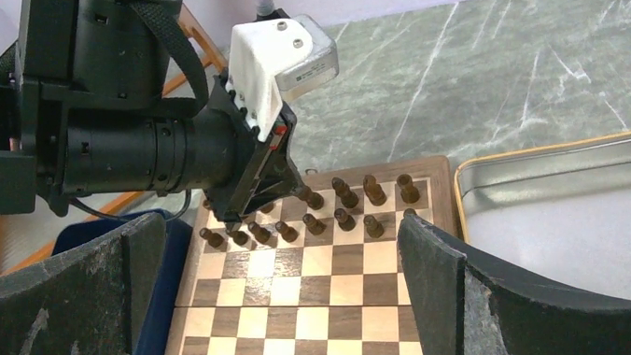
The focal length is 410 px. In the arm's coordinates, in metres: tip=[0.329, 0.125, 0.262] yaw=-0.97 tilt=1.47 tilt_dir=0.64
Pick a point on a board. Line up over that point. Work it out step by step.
Board: at (293, 321)
Where the gripper would land: (403, 346)
Offset right in the image ≈ -0.096 m
Offset up in the image ≈ 0.030 m
Image right, in the arm's axes = (cos(yaw), sin(yaw)) = (cos(-0.97), sin(-0.97)) = (0.565, -0.825)
Image up, in the arm's axes = (-sin(yaw), cos(yaw)) = (0.825, 0.565)
Move = offset right * image right + offset up * image up = -0.096 * (0.565, -0.825) + 0.030 * (0.825, 0.565) = (-0.029, 0.096) m
New position = tip + move = (0.329, 0.125) + (-0.029, 0.096) = (0.300, 0.221) m
Length of the move = sqrt((-0.029)^2 + 0.096^2) = 0.100 m
Already lined up (within 0.02 m)? 0.100 >= 0.02, so no
